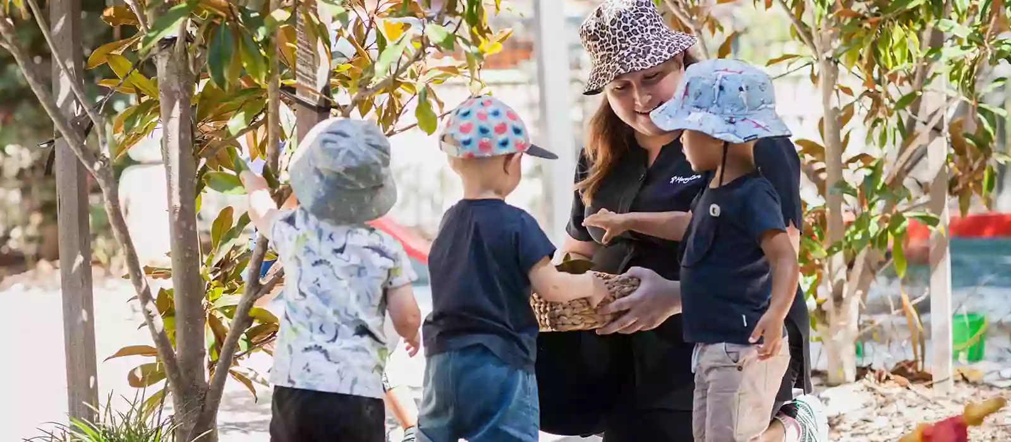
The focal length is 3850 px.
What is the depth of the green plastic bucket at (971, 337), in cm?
1272.1
